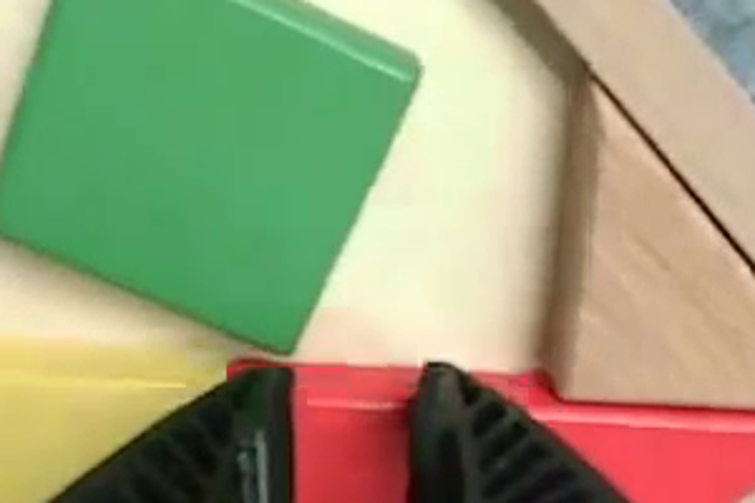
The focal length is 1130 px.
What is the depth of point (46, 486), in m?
0.128
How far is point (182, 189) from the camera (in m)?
0.114
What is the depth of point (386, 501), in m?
0.124
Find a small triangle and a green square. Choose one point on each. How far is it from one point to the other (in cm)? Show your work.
Small triangle: pixel (663, 318), depth ~ 12.0 cm
Green square: pixel (205, 124), depth ~ 11.2 cm
Offset in the image plane ~ 5.1 cm
Depth offset = 12.0 - 11.2 = 0.8 cm
Total distance = sqrt(offset in the image plane**2 + depth offset**2) = sqrt(5.1**2 + 0.8**2) = 5.2 cm
